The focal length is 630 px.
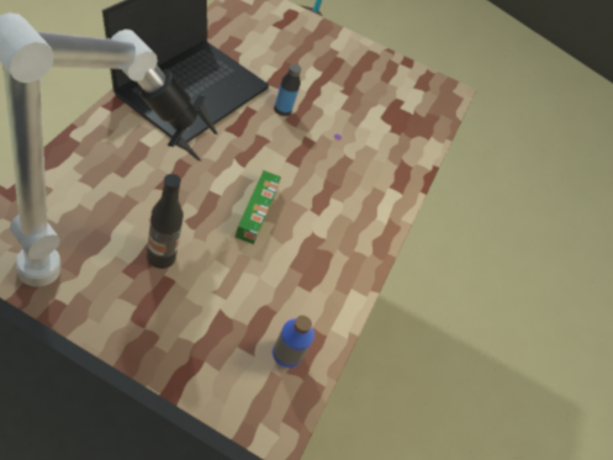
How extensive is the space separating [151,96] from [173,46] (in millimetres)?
517

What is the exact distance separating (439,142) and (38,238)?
1.060 metres

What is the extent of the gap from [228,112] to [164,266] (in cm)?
48.4

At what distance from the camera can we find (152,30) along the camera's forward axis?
58.25 inches

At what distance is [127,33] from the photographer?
106.0cm

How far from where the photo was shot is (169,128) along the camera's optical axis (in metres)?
1.444

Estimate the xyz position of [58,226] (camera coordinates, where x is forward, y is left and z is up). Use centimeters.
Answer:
(121.6, 49.6, 0.7)

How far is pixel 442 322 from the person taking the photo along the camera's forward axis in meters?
2.444

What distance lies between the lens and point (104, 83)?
2.757 m

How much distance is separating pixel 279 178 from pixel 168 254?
1.101ft

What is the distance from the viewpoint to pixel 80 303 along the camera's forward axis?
1.128 meters

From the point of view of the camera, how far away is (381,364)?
2259 millimetres

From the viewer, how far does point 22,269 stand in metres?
1.099

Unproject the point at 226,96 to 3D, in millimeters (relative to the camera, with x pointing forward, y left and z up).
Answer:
(1562, 201, 333)

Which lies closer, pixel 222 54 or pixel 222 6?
pixel 222 54

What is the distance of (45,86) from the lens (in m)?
2.649

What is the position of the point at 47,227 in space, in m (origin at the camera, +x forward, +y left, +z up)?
(1.045, 0.446, 0.004)

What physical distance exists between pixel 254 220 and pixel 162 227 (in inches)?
9.57

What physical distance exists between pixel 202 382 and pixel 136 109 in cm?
69.6
